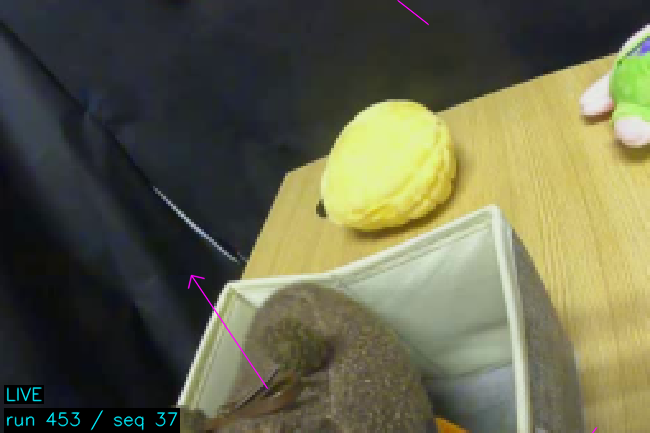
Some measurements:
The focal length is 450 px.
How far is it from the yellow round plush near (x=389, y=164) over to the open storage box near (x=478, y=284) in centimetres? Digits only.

25

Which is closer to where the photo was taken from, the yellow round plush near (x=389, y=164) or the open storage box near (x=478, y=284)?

open storage box

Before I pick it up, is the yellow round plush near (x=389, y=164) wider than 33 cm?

no

